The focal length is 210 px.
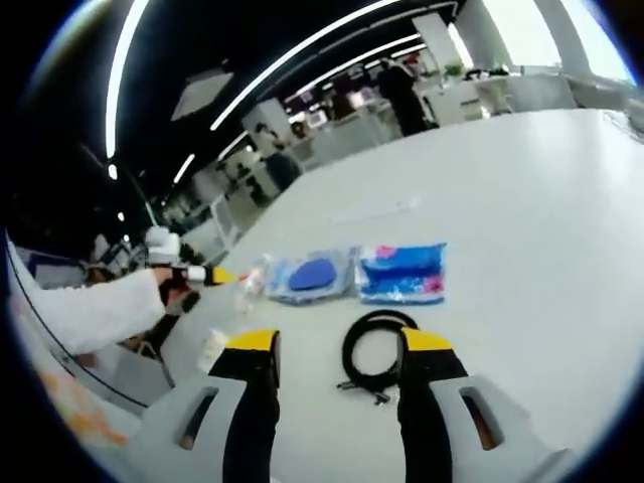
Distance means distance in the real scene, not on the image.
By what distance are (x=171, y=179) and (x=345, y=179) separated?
5.171 metres

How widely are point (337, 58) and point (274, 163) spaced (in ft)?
8.336

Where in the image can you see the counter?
(523, 200)

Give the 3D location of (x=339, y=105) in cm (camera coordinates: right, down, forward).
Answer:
(7.4, -159.0, 224.6)

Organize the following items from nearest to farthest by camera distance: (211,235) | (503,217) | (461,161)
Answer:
(503,217) < (461,161) < (211,235)

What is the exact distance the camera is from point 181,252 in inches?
29.66

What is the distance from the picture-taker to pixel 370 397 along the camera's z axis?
18.7 cm

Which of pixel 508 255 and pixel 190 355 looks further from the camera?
pixel 190 355

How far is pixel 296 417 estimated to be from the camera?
0.197 metres

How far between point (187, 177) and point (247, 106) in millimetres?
2209

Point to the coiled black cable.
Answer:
(374,351)

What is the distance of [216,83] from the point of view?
7.512ft

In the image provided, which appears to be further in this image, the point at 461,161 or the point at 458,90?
the point at 458,90

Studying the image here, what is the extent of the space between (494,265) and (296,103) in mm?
3926

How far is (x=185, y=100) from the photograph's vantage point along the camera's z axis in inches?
82.07

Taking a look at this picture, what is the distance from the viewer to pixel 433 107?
2.261 meters

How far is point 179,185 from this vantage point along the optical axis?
13.328 feet

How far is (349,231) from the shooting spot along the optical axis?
0.485 metres

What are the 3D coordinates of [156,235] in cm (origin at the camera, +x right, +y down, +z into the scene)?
(-32.9, 0.0, 29.5)
